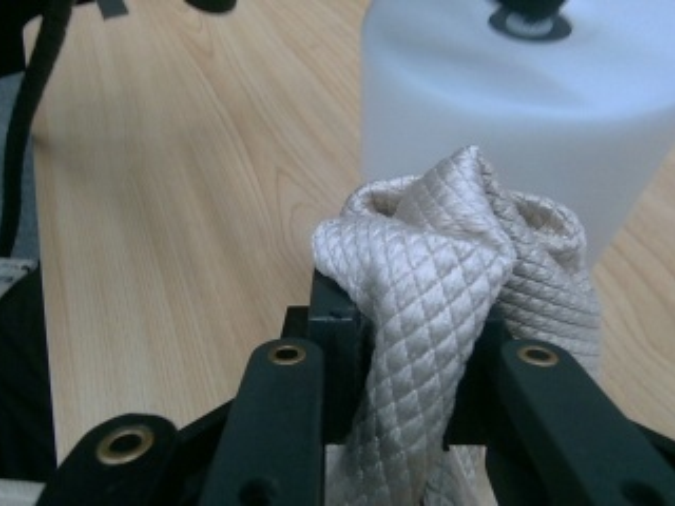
[request] Which of the spot at pixel x=292, y=66 and the spot at pixel x=365, y=380 is at the front, depth-wise?
[reply] the spot at pixel x=365, y=380
[request] Which of the spot at pixel x=490, y=405 and the spot at pixel x=277, y=317 is at the front, depth-wise?
[reply] the spot at pixel x=490, y=405
[request] Which of the spot at pixel x=463, y=182 and the spot at pixel x=66, y=386 is at the front, depth-wise?
[reply] the spot at pixel x=463, y=182
[request] Less than 10cm from the camera: is that where the spot at pixel x=45, y=469 is?
[reply] nope
[request] The spot at pixel x=490, y=405 is how far from the spot at pixel x=292, y=66? [centimeters]
[reply] 29.9cm
[request] What is the true 3D distance from the spot at pixel x=463, y=182 to the spot at pixel x=45, y=469? [centimeters]
[reply] 24.0cm
